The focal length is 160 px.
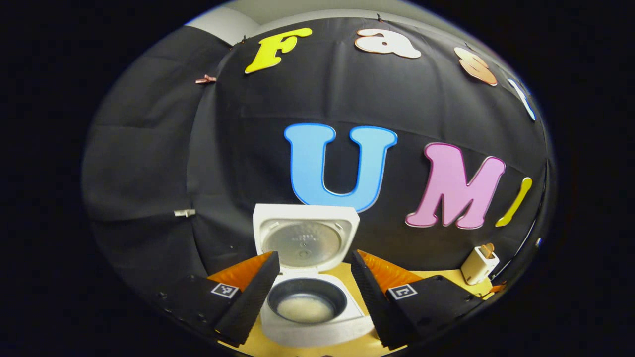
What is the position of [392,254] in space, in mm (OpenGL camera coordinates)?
(294, -310, -514)

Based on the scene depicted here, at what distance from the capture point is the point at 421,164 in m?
0.375

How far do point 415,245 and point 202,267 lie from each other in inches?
37.82

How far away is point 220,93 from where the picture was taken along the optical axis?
20.07 inches

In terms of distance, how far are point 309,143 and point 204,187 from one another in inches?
20.27

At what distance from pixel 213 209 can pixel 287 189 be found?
0.395m

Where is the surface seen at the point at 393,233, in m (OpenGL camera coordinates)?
(0.262, -0.191, -0.477)

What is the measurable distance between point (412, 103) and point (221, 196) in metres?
0.823

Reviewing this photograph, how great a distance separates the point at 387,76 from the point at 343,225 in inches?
19.30

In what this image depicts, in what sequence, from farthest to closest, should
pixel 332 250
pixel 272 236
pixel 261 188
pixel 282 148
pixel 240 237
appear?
1. pixel 240 237
2. pixel 261 188
3. pixel 282 148
4. pixel 332 250
5. pixel 272 236

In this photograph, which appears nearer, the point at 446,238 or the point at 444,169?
the point at 444,169

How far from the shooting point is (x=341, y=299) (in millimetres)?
315

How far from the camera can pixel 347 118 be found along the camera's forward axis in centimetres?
41.0

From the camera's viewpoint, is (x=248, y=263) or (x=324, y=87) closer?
(x=248, y=263)

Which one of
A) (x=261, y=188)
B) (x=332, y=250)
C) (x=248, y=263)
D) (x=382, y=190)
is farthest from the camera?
(x=261, y=188)

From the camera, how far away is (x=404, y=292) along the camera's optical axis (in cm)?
5.8

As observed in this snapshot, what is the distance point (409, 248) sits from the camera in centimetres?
48.0

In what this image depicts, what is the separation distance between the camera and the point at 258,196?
601mm

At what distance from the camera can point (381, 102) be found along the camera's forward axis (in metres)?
0.364

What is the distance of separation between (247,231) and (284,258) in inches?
15.78

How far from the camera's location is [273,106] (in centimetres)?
46.7

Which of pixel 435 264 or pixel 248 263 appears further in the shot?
pixel 435 264

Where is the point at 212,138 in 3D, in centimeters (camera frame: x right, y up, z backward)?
(-44.9, 22.6, -55.4)
